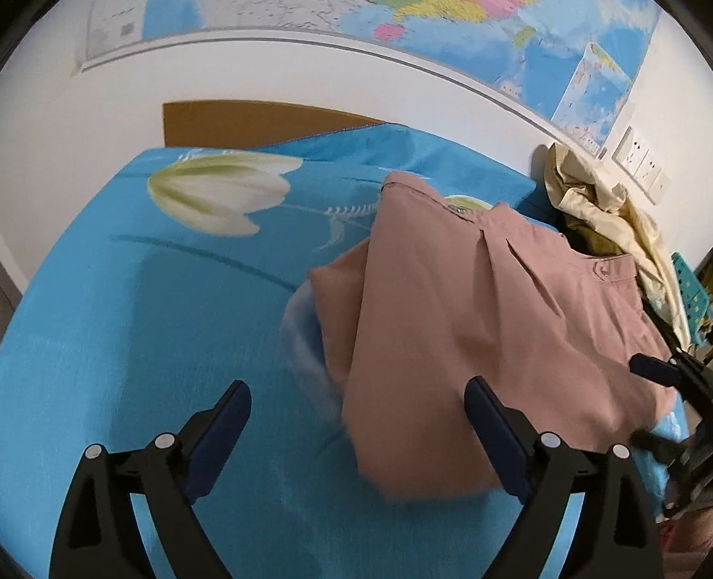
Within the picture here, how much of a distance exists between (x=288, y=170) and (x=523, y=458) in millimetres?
291

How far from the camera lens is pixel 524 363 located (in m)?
0.139

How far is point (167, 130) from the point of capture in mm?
299

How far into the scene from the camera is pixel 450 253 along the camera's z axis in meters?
0.175

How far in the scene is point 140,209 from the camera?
7.38 inches

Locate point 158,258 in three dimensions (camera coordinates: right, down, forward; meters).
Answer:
(-0.139, -0.023, 0.164)

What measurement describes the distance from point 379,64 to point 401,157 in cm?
13.5

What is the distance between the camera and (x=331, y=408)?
0.453ft

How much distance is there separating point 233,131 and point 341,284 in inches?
11.96

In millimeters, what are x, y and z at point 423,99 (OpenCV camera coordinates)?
(88, -252, 310)

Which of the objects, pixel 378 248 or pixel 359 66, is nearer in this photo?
pixel 378 248

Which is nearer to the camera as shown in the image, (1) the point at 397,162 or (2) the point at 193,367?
(2) the point at 193,367

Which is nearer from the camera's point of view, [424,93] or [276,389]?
[276,389]

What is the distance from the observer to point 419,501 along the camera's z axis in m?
0.115

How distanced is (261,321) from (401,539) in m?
0.143

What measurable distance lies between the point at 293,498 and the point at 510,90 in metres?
0.482

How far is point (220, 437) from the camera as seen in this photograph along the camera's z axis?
78 mm

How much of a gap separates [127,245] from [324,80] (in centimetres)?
29.2

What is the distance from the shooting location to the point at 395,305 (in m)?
0.139

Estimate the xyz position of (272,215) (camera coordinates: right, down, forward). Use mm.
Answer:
(-67, -60, 219)

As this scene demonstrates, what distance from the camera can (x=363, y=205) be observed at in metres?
0.257
